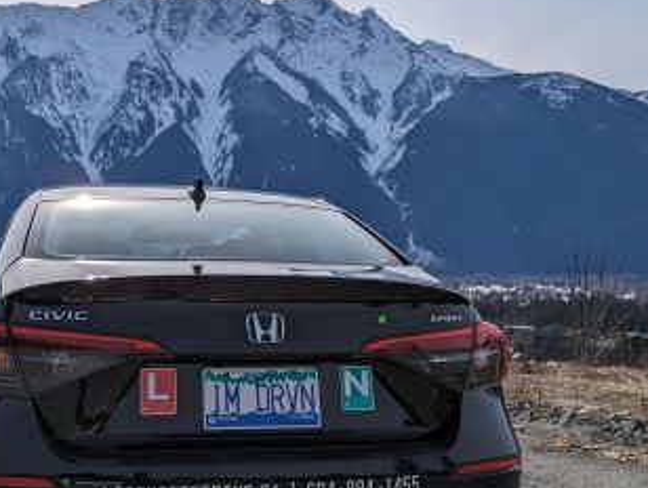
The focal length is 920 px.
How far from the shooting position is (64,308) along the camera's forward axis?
2619 mm

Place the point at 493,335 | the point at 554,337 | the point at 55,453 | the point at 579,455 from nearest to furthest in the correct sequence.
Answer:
the point at 55,453 < the point at 493,335 < the point at 579,455 < the point at 554,337

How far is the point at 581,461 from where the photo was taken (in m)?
6.39

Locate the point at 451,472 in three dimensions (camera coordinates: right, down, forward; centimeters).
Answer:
(39, 70, 288)

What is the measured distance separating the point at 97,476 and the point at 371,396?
854 mm

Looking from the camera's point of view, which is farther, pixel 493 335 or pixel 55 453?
pixel 493 335

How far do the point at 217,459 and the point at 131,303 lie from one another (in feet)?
1.68

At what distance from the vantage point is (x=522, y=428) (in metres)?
7.62

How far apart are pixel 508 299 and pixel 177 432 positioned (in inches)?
2090

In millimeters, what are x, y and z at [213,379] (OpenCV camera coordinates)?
(-324, 399, 2679)

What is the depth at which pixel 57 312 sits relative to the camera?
261 centimetres

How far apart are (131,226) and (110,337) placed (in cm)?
111

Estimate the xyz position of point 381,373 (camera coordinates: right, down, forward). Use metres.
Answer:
(0.17, 0.40, 2.86)

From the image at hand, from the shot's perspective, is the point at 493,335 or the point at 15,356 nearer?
the point at 15,356

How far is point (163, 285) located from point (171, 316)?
4.5 inches

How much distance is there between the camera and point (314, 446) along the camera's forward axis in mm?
2745

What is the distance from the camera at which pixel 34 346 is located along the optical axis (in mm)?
2579

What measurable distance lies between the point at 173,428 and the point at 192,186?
6.79 ft

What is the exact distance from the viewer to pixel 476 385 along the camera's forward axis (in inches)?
120

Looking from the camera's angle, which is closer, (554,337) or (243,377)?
(243,377)

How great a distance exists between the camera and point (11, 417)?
101 inches

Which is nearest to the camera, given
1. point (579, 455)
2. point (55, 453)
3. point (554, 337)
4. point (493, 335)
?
point (55, 453)

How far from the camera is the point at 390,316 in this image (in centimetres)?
291
